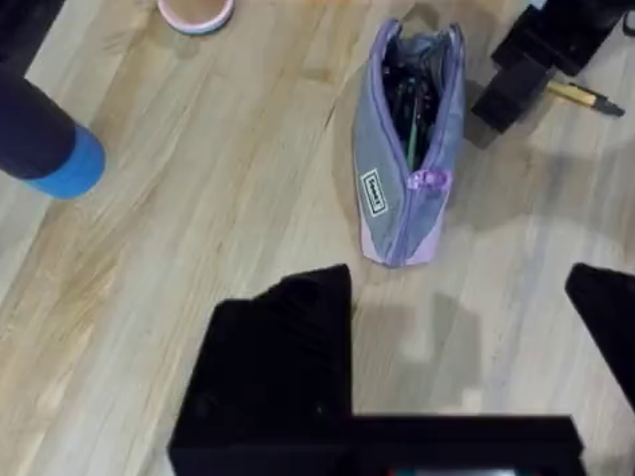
Depth to pixel (x=15, y=241), please. Measure in cm. Approximately 49.7 centimeters
In this picture, how far from the camera is pixel (x=361, y=118)? Measure in cm. Approximately 43.7 centimeters
what is distance of pixel (x=514, y=159) to the camera
Measure in cm. Approximately 49.5 centimeters
Of the two, pixel (x=377, y=115) and pixel (x=622, y=119), which one is farther back? Pixel (x=622, y=119)
I'd like the distance from the camera to pixel (x=353, y=209). Measure in cm. Approximately 49.0 centimeters
How far is pixel (x=88, y=139) from where the picture was taken? Measure in cm. Approximately 48.4 centimeters
Based on this photo, what's the distance between pixel (x=88, y=139) and pixel (x=353, y=209)? Measure in cm. Approximately 26.4 centimeters
For the log: distance between pixel (x=514, y=159) and pixel (x=622, y=119)? Measure in cm. Approximately 12.8 centimeters
